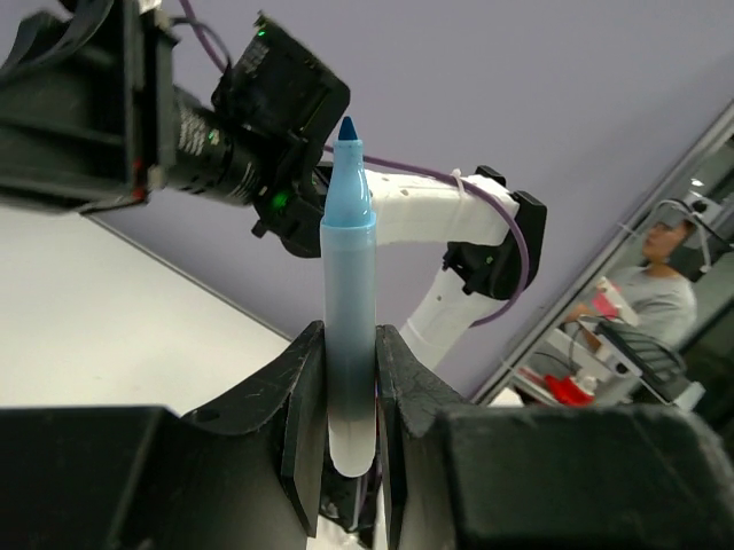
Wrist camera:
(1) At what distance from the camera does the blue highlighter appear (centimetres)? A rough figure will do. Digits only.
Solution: 12
